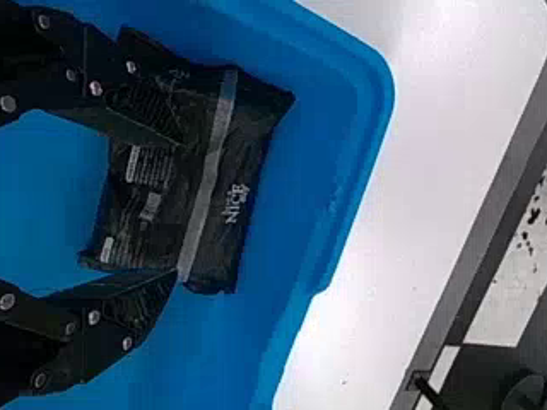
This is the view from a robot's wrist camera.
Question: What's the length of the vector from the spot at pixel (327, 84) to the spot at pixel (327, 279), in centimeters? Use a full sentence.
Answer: The 3D distance between the spot at pixel (327, 84) and the spot at pixel (327, 279) comes to 10.0 cm.

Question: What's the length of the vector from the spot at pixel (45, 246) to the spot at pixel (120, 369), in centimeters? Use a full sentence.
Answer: The 3D distance between the spot at pixel (45, 246) and the spot at pixel (120, 369) comes to 10.7 cm.

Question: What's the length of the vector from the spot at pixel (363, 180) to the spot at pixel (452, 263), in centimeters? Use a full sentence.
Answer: The 3D distance between the spot at pixel (363, 180) and the spot at pixel (452, 263) comes to 20.3 cm.

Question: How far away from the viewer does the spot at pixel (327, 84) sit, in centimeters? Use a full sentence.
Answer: The distance from the camera to the spot at pixel (327, 84) is 18.5 cm.

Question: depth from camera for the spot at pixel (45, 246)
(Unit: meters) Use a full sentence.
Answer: The range from the camera to the spot at pixel (45, 246) is 0.218 m.

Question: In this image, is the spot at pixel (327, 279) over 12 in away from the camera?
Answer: No.

